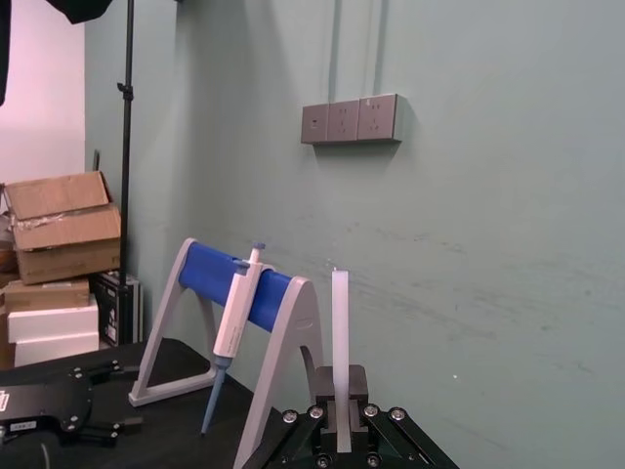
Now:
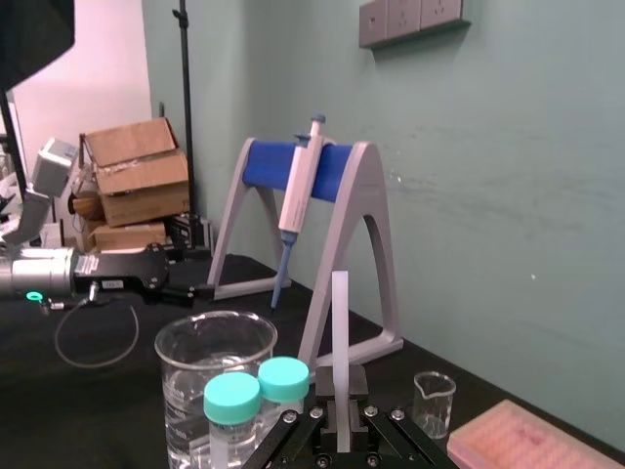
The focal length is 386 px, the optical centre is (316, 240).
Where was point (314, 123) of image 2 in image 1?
[254, 250]
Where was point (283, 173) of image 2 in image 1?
[221, 286]
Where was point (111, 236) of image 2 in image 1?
[25, 296]
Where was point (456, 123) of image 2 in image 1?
[387, 226]
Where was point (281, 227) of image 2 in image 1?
[216, 352]
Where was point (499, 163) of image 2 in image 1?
[425, 269]
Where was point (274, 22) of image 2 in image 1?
[221, 101]
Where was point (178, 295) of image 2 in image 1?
[99, 435]
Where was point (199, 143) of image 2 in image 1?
[135, 199]
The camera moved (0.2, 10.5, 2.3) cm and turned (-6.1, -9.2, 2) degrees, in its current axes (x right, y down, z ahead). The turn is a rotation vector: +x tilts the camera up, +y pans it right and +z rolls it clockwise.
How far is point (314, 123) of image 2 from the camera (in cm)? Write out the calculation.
In image 1: (254, 250)
Lens distortion: small
With the camera's turn undone = (254, 250) rotated by (6.1, 9.2, -2) degrees = (316, 210)
Disparity in y = 210 - 123 = 87 px
Pixels from centre = 210 - 240 = -30 px
Depth = (focal length * move down - pixels from centre * move ahead) / disparity = (386 * 10.5 - (-30) * 2.3) / 87 = (4053 - (-69)) / 87 = 4122 / 87 = 47.4 cm
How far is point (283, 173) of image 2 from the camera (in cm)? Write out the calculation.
In image 1: (221, 286)
Lens distortion: small
With the camera's turn undone = (221, 286) rotated by (6.1, 9.2, -2) degrees = (286, 246)
Disparity in y = 246 - 173 = 73 px
Pixels from centre = 246 - 240 = 6 px
Depth = (focal length * move down - pixels from centre * move ahead) / disparity = (386 * 10.5 - 6 * 2.3) / 73 = (4053 - 13.8) / 73 = 4039.2 / 73 = 55.3 cm
